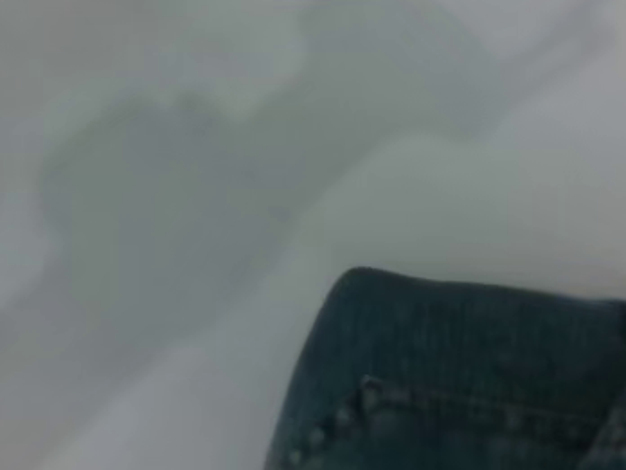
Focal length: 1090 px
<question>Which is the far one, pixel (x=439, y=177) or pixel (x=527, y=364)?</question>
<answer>pixel (x=439, y=177)</answer>
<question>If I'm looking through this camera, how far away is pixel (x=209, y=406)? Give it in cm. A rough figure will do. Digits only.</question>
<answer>32</answer>
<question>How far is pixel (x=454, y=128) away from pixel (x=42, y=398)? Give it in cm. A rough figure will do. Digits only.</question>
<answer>15</answer>
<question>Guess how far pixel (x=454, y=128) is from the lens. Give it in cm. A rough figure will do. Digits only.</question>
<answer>35</answer>
